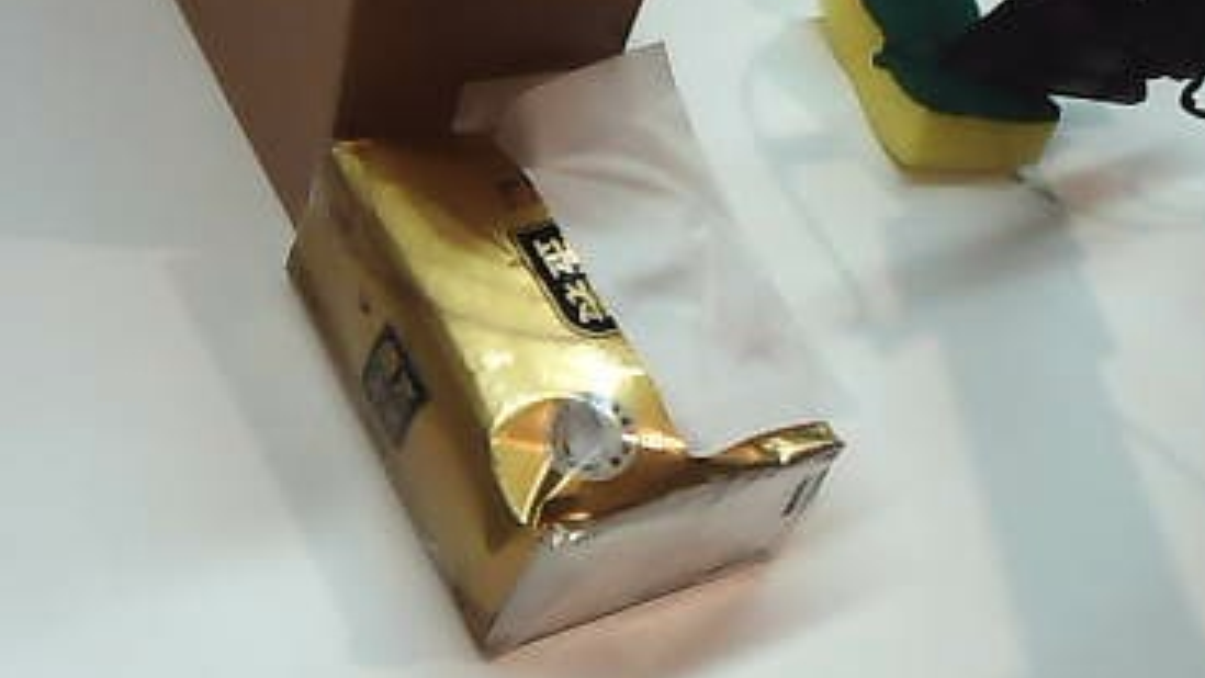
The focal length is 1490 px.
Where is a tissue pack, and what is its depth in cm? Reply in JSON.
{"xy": [564, 505], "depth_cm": 35.9}
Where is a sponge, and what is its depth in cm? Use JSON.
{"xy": [893, 11], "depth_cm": 60.5}
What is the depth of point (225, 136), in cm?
47.0
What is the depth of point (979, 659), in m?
0.449
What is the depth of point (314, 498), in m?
0.400
